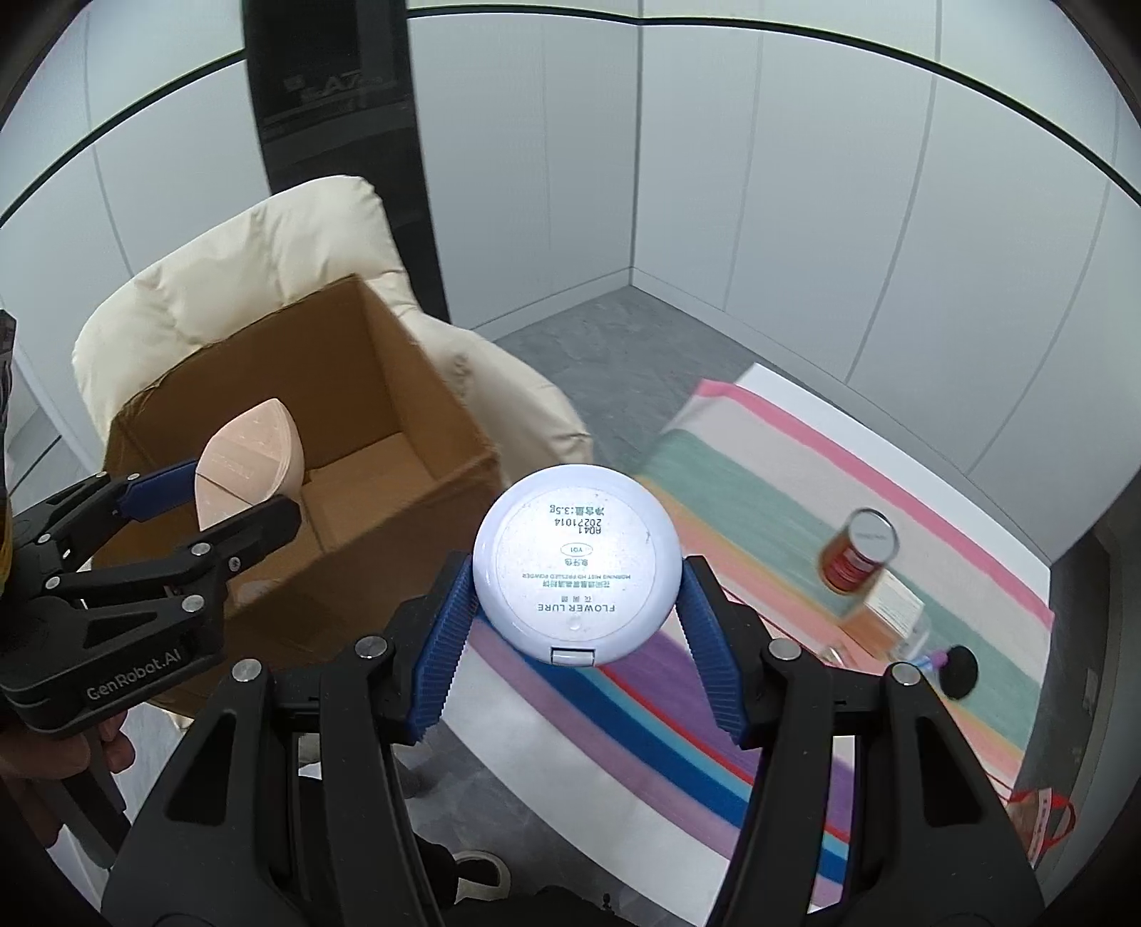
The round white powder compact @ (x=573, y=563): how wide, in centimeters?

about 5.5 cm

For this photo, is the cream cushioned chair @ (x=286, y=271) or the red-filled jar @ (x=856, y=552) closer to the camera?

the red-filled jar

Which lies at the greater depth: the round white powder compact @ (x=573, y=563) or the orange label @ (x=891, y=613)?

the orange label

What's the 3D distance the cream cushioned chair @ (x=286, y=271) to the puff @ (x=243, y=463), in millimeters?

about 485 mm

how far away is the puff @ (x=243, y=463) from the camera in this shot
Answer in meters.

about 0.146 m

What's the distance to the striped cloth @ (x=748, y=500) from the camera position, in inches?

about 15.9 in

